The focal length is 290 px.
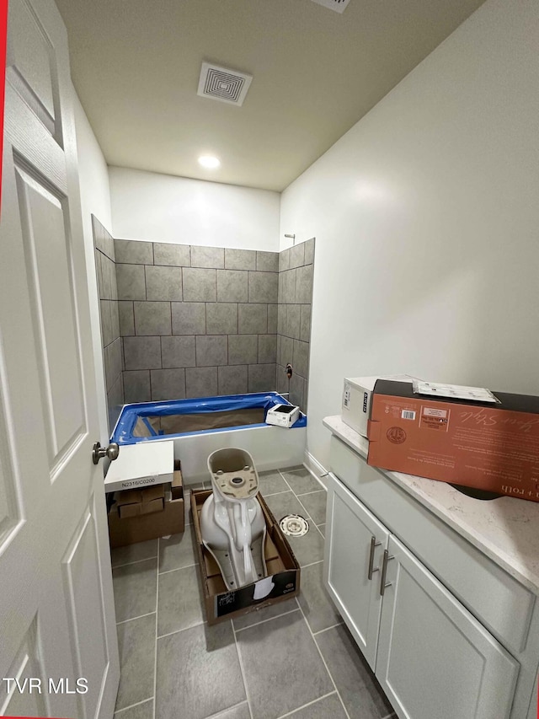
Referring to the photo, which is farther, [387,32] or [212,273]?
[212,273]

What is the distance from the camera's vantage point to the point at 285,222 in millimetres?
2883

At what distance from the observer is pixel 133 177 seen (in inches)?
100

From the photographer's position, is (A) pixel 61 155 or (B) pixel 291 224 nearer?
(A) pixel 61 155

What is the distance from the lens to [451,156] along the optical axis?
1203 millimetres

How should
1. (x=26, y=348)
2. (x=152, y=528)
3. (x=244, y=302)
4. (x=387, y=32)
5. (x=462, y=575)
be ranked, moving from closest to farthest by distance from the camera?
(x=26, y=348), (x=462, y=575), (x=387, y=32), (x=152, y=528), (x=244, y=302)

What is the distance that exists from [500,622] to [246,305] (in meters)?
2.77

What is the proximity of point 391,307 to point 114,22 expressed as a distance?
174 centimetres

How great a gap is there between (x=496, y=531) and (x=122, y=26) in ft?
7.20

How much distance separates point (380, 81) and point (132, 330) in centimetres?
253

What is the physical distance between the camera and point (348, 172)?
188 centimetres

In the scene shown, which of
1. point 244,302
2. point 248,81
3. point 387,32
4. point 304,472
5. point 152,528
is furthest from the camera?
point 244,302

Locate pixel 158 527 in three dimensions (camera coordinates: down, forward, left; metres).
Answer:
(1.04, 1.79, 0.69)

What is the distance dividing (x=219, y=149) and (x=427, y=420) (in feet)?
7.61

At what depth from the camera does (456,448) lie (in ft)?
2.72

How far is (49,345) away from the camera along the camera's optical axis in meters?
0.64

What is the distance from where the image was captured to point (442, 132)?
1236 millimetres

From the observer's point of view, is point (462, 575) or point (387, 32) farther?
point (387, 32)

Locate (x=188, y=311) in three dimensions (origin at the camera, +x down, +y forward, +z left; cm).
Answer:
(-48, 288, 81)

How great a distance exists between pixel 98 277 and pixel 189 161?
4.06 feet

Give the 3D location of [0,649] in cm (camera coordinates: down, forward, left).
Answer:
(42, 42, 39)

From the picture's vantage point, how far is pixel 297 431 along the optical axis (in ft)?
8.36

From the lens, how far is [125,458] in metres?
1.89
